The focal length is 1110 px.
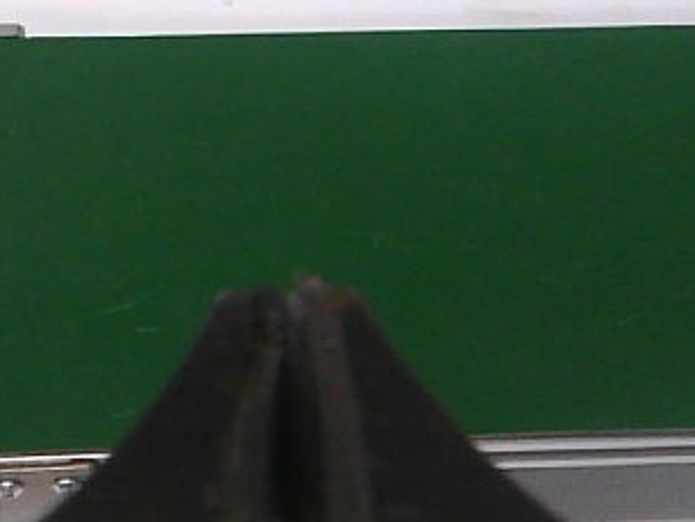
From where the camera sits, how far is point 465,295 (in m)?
0.337

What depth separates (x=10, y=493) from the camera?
1.017 ft

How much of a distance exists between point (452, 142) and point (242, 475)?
294 mm

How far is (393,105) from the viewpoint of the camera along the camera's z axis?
371 mm

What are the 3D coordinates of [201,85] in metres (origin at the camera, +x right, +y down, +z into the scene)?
(-0.049, -0.058, 0.369)

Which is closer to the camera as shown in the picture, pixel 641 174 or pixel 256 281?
pixel 256 281

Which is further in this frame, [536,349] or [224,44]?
[224,44]

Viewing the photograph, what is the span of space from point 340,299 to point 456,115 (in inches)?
10.61

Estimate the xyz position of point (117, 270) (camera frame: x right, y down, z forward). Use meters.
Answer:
(-0.068, 0.003, 0.332)

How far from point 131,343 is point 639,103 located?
18.6cm

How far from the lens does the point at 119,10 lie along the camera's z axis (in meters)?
0.473

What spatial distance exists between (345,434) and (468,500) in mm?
11

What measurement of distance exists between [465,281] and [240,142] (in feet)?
0.278

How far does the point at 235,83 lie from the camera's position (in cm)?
37.1

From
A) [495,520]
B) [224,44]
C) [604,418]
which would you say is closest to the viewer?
[495,520]

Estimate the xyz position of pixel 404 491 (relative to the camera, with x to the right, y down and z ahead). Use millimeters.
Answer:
(4, 15, 76)

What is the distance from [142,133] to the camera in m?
0.357

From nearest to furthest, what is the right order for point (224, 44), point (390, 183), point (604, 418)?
point (604, 418), point (390, 183), point (224, 44)

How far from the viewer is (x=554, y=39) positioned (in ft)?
1.278

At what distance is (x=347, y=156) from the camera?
35.9 centimetres

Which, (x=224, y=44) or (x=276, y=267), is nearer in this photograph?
(x=276, y=267)

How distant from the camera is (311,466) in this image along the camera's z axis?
3.57 inches

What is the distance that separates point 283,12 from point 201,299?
0.192 meters
